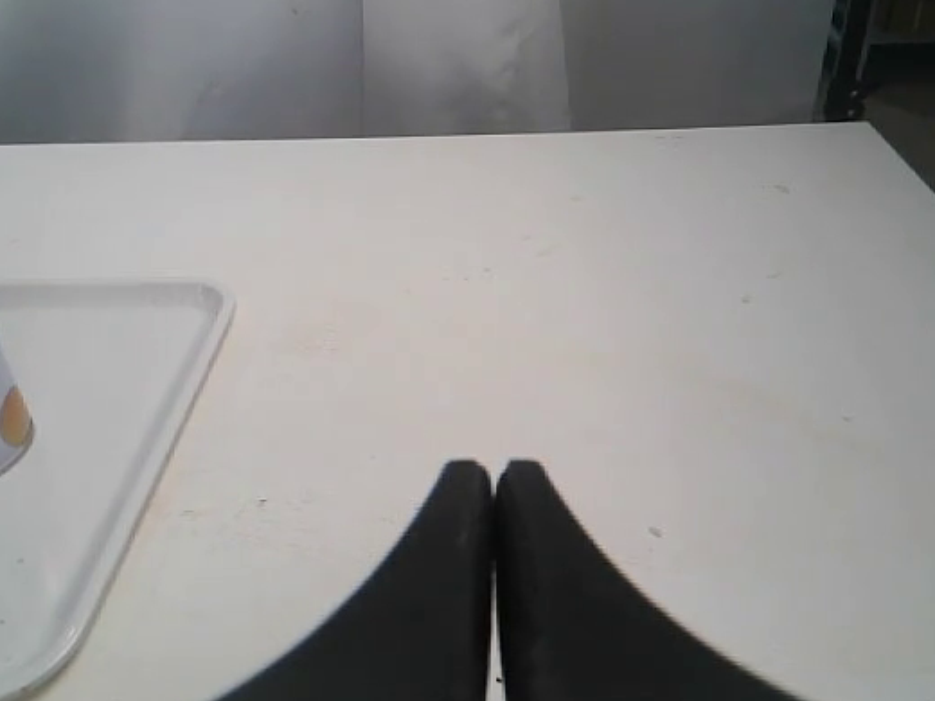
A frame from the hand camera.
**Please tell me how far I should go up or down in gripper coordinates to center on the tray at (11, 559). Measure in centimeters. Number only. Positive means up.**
-12.9

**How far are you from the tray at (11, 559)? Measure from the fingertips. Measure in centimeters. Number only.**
29.3

